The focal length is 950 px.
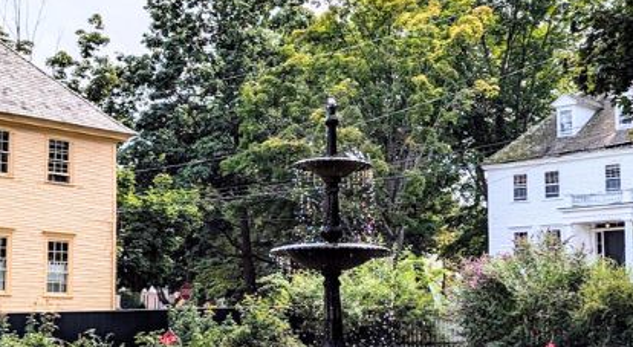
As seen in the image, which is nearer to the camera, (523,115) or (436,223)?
(436,223)

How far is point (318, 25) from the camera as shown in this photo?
34.8m

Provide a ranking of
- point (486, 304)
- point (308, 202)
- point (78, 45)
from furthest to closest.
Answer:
point (78, 45), point (308, 202), point (486, 304)

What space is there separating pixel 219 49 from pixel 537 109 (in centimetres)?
1424

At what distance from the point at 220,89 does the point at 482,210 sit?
498 inches

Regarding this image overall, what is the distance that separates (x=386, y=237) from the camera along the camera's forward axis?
109ft

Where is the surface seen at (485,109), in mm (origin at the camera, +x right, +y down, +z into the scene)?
(7282, -2755, 41216)

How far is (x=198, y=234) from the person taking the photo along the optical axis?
3623 cm

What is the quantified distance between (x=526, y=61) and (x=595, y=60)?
1050 inches

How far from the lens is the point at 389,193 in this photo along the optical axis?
1293 inches

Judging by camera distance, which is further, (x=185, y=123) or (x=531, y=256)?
(x=185, y=123)

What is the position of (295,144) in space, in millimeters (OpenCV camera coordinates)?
(-683, -955, 31689)

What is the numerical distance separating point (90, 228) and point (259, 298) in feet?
26.2

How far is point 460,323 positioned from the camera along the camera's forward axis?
64.2 ft

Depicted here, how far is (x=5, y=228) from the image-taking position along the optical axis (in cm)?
2457

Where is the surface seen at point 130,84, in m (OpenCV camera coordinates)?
(-7.55, -3.59, 39.00)

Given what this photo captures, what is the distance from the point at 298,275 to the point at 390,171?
41.0 ft

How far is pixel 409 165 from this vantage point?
3283 centimetres

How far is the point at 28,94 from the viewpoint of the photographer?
26.3 meters

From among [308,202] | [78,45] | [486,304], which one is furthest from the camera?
[78,45]

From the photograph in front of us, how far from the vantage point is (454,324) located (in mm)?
20873

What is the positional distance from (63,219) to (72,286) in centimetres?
185

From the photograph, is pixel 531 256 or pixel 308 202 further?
pixel 308 202
